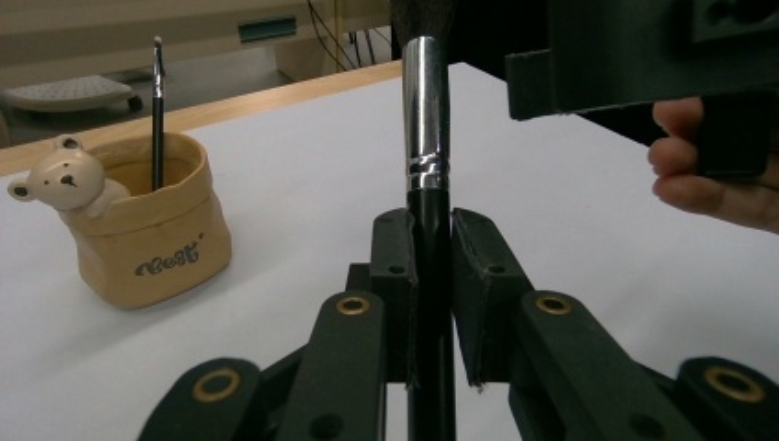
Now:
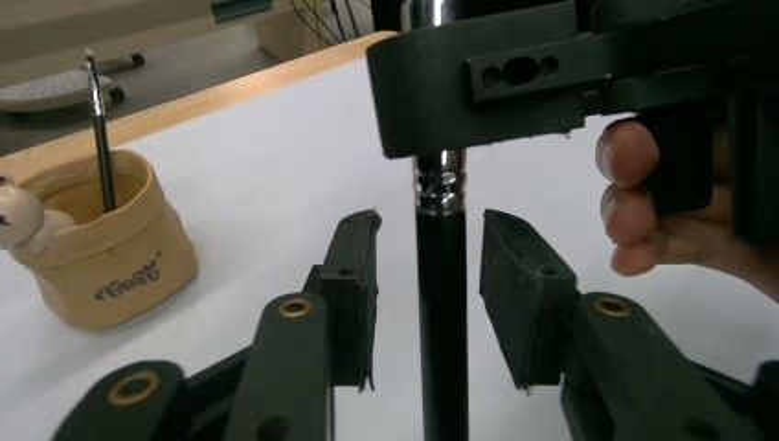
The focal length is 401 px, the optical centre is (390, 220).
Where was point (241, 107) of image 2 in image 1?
[275, 113]
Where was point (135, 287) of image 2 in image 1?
[173, 267]
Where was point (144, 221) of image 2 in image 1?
[193, 201]
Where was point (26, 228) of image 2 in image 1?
[88, 192]
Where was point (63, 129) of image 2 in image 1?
[78, 131]
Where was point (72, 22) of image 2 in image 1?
[105, 30]
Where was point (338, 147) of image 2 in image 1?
[370, 157]
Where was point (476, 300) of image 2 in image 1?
hidden
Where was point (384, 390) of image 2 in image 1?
hidden
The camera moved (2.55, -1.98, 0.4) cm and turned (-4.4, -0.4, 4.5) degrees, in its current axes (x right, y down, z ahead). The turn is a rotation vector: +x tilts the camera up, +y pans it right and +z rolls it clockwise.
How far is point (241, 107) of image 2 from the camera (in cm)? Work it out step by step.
Match in image 1: (275, 113)
Lens distortion: small
Corrected for the turn = (275, 113) rotated by (4.4, 0.4, -4.5) degrees = (266, 89)
Parallax in x = 266 − 241 = 25 px
Pixels from centre = 266 − 390 = -124 px
Depth = (focal length × move right − pixels from centre × move ahead) / parallax = (401 × 2.55 − (-124) × 0.4) / 25 = (1022.55 − (-49.6)) / 25 = 1072.15 / 25 = 42.9 cm
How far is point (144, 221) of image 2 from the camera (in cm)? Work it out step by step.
Match in image 1: (193, 201)
Lens distortion: small
Corrected for the turn = (193, 201) rotated by (4.4, 0.4, -4.5) degrees = (193, 186)
Parallax in x = 193 − 144 = 49 px
Pixels from centre = 193 − 390 = -197 px
Depth = (focal length × move right − pixels from centre × move ahead) / parallax = (401 × 2.55 − (-197) × 0.4) / 49 = (1022.55 − (-78.8)) / 49 = 1101.35 / 49 = 22.5 cm
